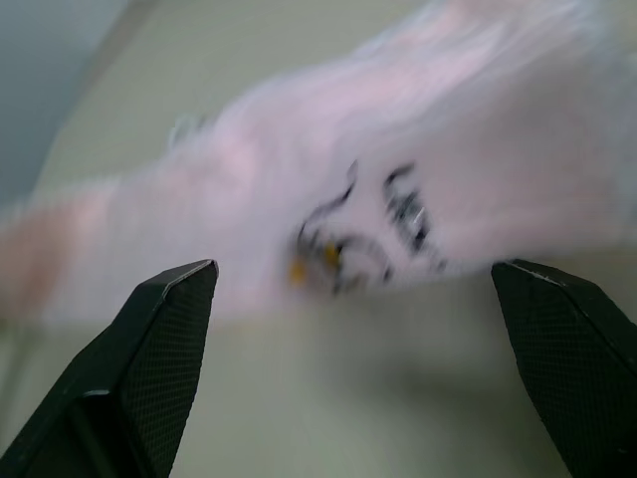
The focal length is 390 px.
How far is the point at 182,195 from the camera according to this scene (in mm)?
222

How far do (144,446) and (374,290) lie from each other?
7.0 cm

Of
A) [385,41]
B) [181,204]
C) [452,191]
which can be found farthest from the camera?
[181,204]

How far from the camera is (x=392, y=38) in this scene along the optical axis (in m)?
0.14

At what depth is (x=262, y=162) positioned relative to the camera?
0.17m

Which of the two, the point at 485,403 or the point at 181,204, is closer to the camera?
the point at 485,403

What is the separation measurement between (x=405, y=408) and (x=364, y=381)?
14 mm

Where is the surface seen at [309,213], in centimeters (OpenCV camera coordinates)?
(-0.2, -0.9, 14.1)

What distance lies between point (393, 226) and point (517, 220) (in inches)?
1.24

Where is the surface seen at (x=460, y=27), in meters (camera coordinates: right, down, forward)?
(0.044, -0.063, 0.116)

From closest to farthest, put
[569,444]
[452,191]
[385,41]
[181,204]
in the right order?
1. [569,444]
2. [452,191]
3. [385,41]
4. [181,204]

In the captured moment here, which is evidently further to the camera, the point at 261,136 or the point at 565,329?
the point at 261,136

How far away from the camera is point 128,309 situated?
0.223 ft

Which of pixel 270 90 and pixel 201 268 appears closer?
pixel 201 268

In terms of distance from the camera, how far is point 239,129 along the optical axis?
19.7 centimetres

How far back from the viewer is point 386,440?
4.04 inches

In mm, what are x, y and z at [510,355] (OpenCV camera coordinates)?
(44, 26, 87)

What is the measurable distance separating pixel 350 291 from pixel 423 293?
0.02 m

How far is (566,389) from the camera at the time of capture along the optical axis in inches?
2.73

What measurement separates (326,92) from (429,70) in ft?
0.16

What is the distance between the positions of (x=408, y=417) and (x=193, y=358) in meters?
0.06

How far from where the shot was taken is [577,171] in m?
0.08

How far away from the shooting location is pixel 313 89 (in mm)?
162
